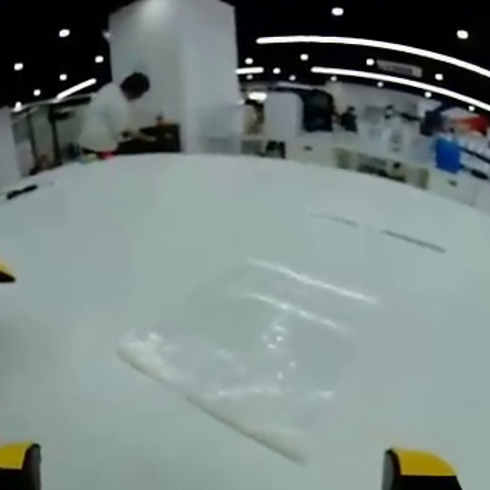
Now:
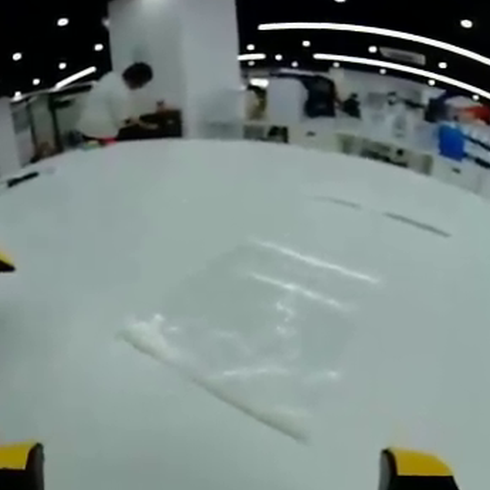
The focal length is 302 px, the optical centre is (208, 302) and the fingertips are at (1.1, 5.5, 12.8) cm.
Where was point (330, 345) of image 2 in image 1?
[325, 365]
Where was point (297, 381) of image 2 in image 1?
[291, 401]
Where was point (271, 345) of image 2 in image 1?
[266, 365]
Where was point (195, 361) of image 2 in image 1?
[189, 380]
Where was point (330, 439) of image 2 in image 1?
[325, 458]
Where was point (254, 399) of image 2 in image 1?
[249, 419]
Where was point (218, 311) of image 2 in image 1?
[213, 330]
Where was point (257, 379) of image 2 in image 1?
[252, 398]
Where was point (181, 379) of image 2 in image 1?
[175, 398]
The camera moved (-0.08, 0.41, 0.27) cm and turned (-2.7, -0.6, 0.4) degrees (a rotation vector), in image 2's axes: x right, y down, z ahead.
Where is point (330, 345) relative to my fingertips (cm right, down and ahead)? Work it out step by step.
In image 1: (325, 365)
Lens distortion: small
With the camera's turn undone = (325, 365) rotated by (2.7, 0.6, -0.4) degrees = (328, 350)
Parallax in y = 350 - 345 = 5 px, too small to triangulate
Depth ≈ 22.1 cm
Right of the camera ≈ 9.5 cm
Down from the camera ≈ 3.4 cm
Offset = (right, down, depth) - fingertips = (9.5, 3.4, 22.1) - (1.1, 5.5, 12.8) = (8.4, -2.1, 9.3) cm
Would closing now pinch that exact spot? no
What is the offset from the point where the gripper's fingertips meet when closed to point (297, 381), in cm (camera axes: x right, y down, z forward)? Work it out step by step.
In image 1: (291, 401)
Lens distortion: small
With the camera's turn undone = (291, 401) rotated by (2.7, 0.6, -0.4) degrees = (294, 385)
Parallax in y = 385 - 381 = 4 px, too small to triangulate
Depth ≈ 19.8 cm
Right of the camera ≈ 6.2 cm
Down from the camera ≈ 5.5 cm
Offset = (right, down, depth) - fingertips = (6.2, 5.5, 19.8) - (1.1, 5.5, 12.8) = (5.1, 0.0, 7.0) cm
Would closing now pinch that exact spot? no
